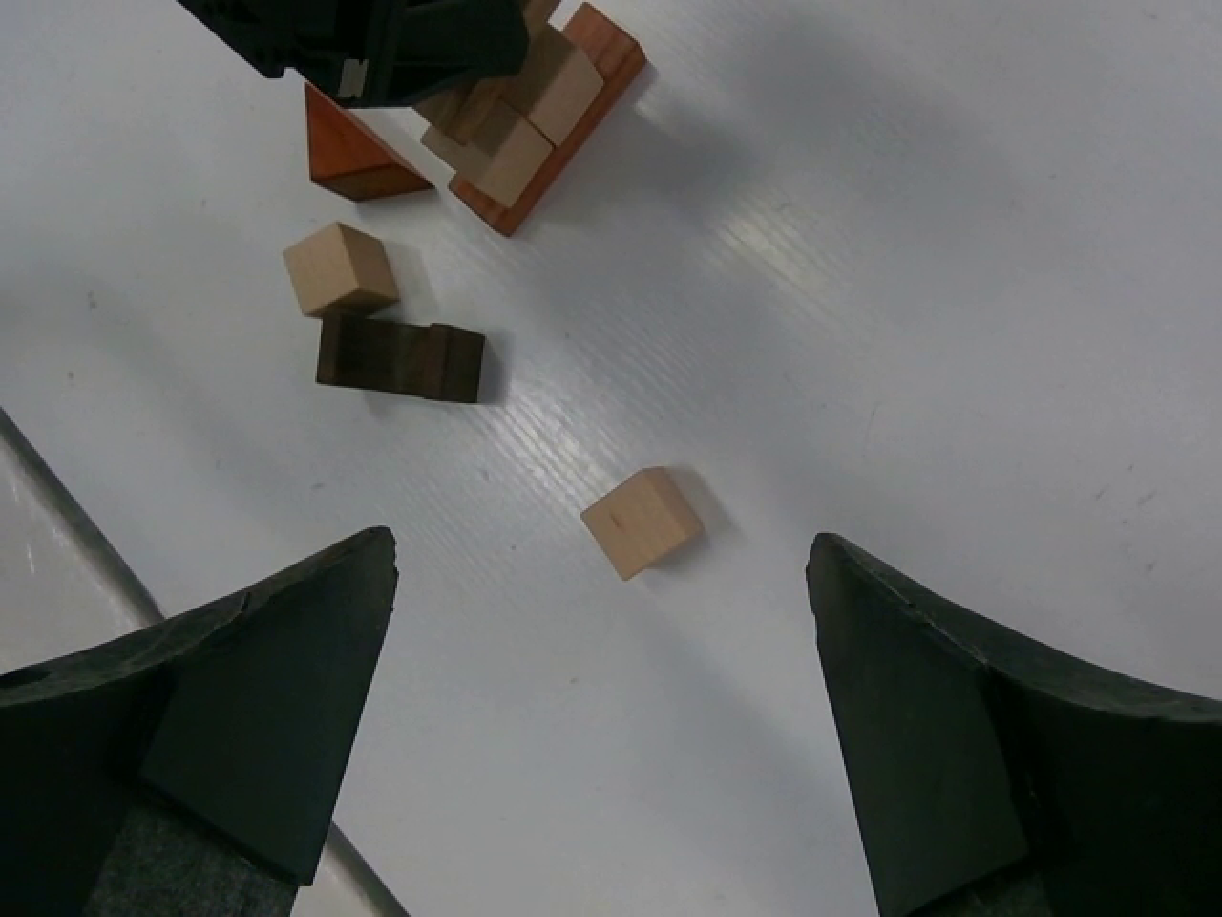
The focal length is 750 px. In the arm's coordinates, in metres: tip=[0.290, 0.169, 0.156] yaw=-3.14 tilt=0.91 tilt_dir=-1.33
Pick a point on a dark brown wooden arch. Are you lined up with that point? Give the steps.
Dark brown wooden arch: pixel (396, 358)
Spot straight below the gripper: (726, 503)
Offset right in the picture: about -0.135 m
Offset up in the picture: about 0.058 m
Picture right, in the arm's axes = (cos(yaw), sin(yaw)) = (cos(-3.14), sin(-3.14)) = (-1.000, -0.002)
Picture up, in the arm's axes = (-sin(yaw), cos(yaw)) = (0.002, -1.000)
Move = offset right * picture right + offset up * picture up = -0.135 * (-1.000, -0.002) + 0.058 * (0.002, -1.000) = (0.135, -0.058) m
Target = tip + move = (0.290, 0.169) + (0.135, -0.058) = (0.425, 0.111) m
Length of the move = sqrt(0.135^2 + (-0.058)^2) = 0.147 m
Lined up (within 0.02 m)? 0.147 >= 0.02, so no
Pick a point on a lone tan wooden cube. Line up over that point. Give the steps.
Lone tan wooden cube: pixel (644, 522)
Spot straight below the gripper: (726, 503)
Offset right in the picture: about -0.024 m
Offset up in the picture: about -0.006 m
Picture right, in the arm's axes = (cos(yaw), sin(yaw)) = (cos(-3.14), sin(-3.14)) = (-1.000, -0.002)
Picture up, in the arm's axes = (-sin(yaw), cos(yaw)) = (0.002, -1.000)
Move = offset right * picture right + offset up * picture up = -0.024 * (-1.000, -0.002) + (-0.006) * (0.002, -1.000) = (0.024, 0.006) m
Target = tip + move = (0.290, 0.169) + (0.024, 0.006) = (0.314, 0.175) m
Length of the move = sqrt(0.024^2 + 0.006^2) = 0.025 m
Lined up before the move (within 0.02 m)? 0.025 >= 0.02, so no
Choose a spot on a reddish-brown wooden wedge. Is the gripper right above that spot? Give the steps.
Reddish-brown wooden wedge: pixel (356, 163)
Spot straight below the gripper: (726, 503)
Offset right in the picture: about -0.143 m
Offset up in the picture: about 0.134 m
Picture right, in the arm's axes = (cos(yaw), sin(yaw)) = (cos(-3.14), sin(-3.14)) = (-1.000, -0.002)
Picture up, in the arm's axes = (-sin(yaw), cos(yaw)) = (0.002, -1.000)
Move = offset right * picture right + offset up * picture up = -0.143 * (-1.000, -0.002) + 0.134 * (0.002, -1.000) = (0.143, -0.134) m
Target = tip + move = (0.290, 0.169) + (0.143, -0.134) = (0.433, 0.035) m
Length of the move = sqrt(0.143^2 + (-0.134)^2) = 0.196 m
Lined up (within 0.02 m)? 0.196 >= 0.02, so no
